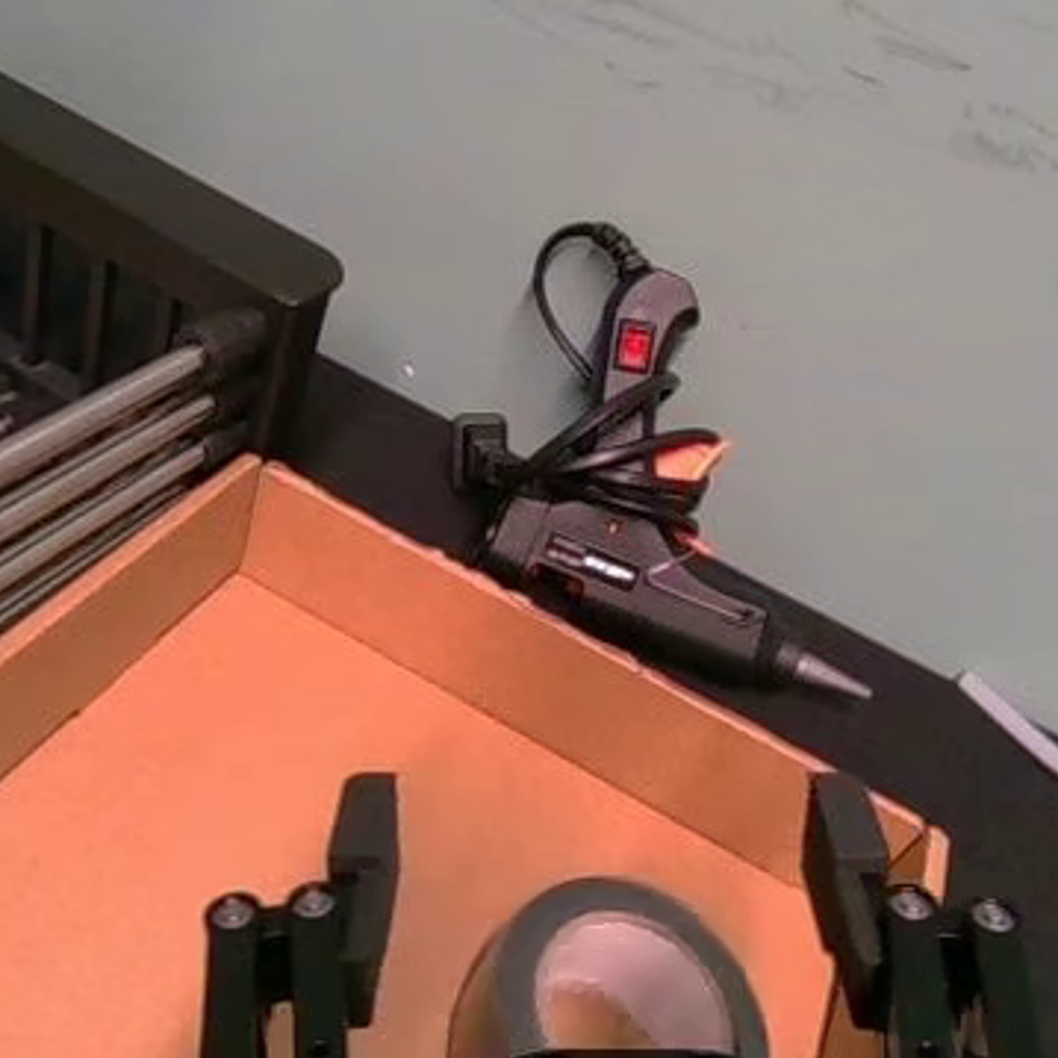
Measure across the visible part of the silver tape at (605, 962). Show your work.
Physical size ≈ 5.4 cm
Edge pixels: (470, 975), (738, 967)
Apparent size = √((738 − 470)² + (975 − 967)²) = 268 px
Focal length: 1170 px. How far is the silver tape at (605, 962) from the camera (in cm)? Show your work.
Depth = focal length × physical size / apparent size = 1170 × 5.4 / 268 = 23.6 cm
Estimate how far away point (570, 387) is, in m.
0.397
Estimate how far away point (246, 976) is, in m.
0.147
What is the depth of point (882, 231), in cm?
33.3
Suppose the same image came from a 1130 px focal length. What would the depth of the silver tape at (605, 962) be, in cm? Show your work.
Depth = focal length × physical size / apparent size = 1130 × 5.4 / 268 = 22.8 cm
